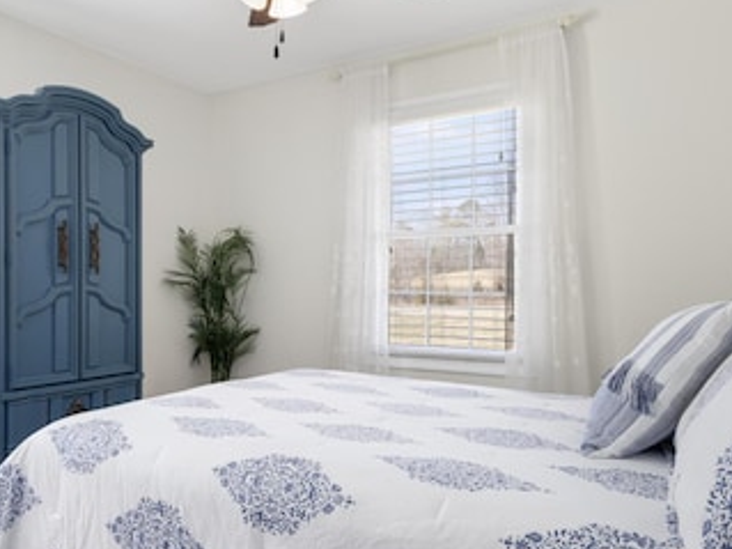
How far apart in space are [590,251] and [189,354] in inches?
107

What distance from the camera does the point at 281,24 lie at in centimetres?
354

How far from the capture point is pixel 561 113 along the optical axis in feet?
12.2

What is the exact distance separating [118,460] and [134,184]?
2283mm

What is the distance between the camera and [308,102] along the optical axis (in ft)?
14.7

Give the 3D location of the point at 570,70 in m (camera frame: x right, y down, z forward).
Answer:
(1.05, -1.11, 3.79)

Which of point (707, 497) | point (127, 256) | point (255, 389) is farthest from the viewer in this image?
point (127, 256)

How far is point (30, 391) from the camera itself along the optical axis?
8.93ft

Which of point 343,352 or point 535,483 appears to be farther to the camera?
point 343,352

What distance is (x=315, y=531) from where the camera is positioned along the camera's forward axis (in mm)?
1225

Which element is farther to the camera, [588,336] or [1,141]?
[588,336]

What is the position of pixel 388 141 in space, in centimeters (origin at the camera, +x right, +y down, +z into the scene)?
(10, -85, 418)

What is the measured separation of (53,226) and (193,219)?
173 centimetres

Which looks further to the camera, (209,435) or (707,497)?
(209,435)

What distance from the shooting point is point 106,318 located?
10.5ft

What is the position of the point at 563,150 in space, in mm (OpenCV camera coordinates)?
(996, -655, 3697)

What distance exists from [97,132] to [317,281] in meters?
1.85

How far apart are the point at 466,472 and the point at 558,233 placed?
2.48 metres

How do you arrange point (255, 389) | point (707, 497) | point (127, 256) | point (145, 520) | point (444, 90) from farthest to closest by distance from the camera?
point (444, 90)
point (127, 256)
point (255, 389)
point (145, 520)
point (707, 497)

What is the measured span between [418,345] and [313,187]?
132cm

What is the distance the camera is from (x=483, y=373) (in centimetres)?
392

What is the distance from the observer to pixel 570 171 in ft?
12.1

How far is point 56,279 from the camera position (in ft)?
9.54
